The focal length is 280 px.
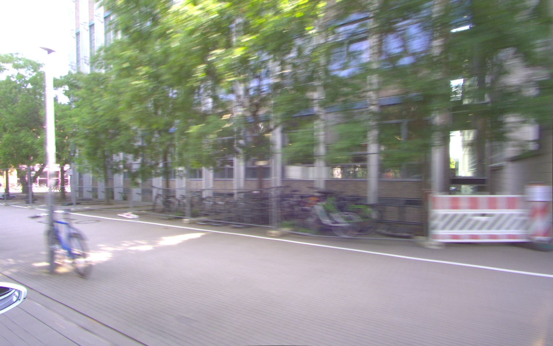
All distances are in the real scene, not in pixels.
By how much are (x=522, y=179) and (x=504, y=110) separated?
5242 millimetres

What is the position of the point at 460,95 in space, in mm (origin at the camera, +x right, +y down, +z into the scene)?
(3066, -1331, 4728)

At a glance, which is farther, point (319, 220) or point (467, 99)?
point (319, 220)

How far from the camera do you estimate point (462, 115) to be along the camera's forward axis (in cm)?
722

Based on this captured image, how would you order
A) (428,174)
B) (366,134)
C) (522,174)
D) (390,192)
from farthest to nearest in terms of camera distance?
1. (390,192)
2. (522,174)
3. (428,174)
4. (366,134)

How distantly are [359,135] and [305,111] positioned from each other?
124 cm

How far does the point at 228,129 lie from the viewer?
6.54 metres

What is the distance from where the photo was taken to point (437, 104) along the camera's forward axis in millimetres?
4497

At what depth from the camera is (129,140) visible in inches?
400

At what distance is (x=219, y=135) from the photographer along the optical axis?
20.6 feet

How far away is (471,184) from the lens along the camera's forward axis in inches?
653

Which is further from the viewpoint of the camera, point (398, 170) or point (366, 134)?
point (366, 134)

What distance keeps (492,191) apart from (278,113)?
1477cm

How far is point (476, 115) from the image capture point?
6.79 meters

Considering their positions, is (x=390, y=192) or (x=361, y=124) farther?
(x=390, y=192)

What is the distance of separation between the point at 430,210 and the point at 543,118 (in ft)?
12.3

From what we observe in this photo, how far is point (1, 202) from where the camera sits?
1658cm

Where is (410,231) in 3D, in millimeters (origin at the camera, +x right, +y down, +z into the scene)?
(3631, 1377, 7661)

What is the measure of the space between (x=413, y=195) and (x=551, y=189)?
679 cm

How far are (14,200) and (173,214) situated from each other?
13941mm

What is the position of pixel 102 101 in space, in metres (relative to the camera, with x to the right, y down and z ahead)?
(-3.87, -1.65, 6.29)

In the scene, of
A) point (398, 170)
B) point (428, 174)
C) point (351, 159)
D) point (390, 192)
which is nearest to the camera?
point (351, 159)

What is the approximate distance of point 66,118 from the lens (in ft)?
51.7
